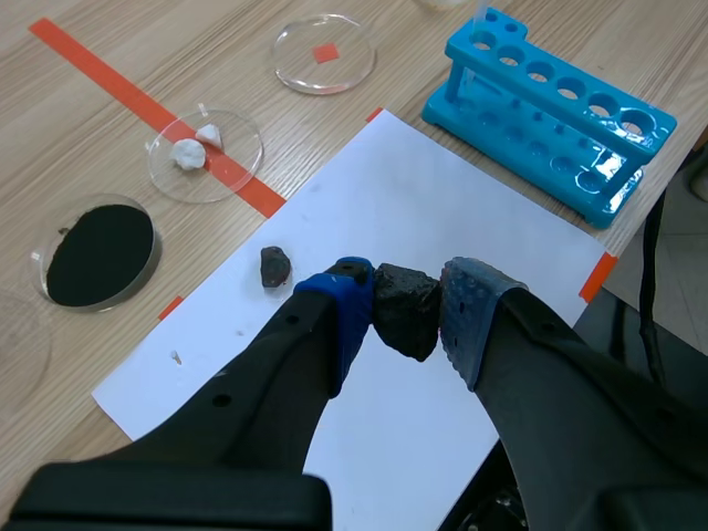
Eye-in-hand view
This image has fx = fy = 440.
**the dark rock at pixel (406, 295), width
Roughly is fine.**
2 centimeters

**How far is the paper at pixel (402, 441) away from the dark rock at pixel (406, 295)? Roughly is fine.**
15 centimeters

**The dark rock at pixel (406, 295) — depth? Roughly is fine.**
14 centimeters

